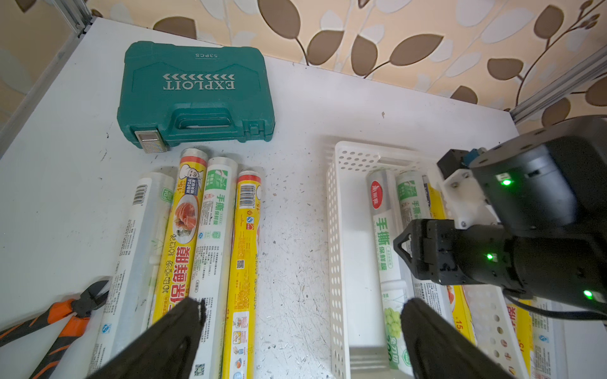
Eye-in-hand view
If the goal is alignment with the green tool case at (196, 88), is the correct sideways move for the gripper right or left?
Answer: left
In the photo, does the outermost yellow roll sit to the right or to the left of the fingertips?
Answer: left
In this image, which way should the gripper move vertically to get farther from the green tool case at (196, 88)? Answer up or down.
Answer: down
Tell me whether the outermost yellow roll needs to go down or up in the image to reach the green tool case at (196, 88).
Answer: up
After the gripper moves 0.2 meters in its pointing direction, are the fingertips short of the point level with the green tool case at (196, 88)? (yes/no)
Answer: yes
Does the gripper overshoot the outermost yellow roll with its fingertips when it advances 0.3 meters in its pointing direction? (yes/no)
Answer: yes
